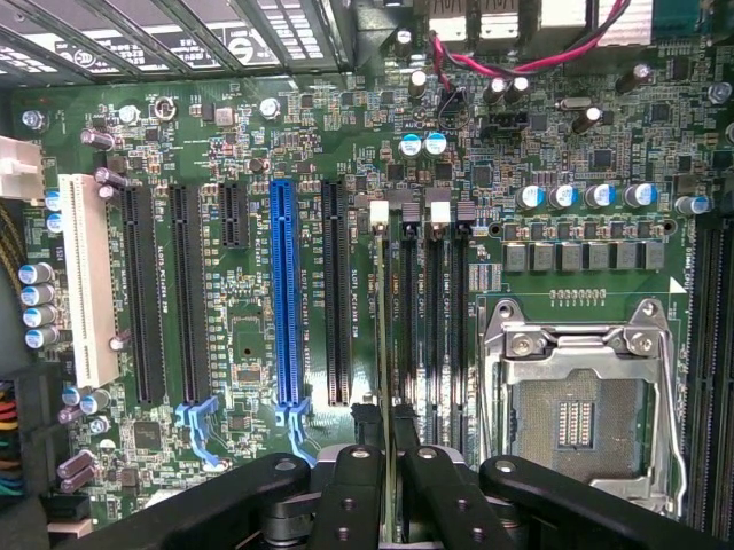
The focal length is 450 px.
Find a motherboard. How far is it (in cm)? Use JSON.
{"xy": [314, 249], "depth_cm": 18.5}
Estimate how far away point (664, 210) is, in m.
0.17
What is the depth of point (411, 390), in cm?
18.7
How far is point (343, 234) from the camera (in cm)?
18.2
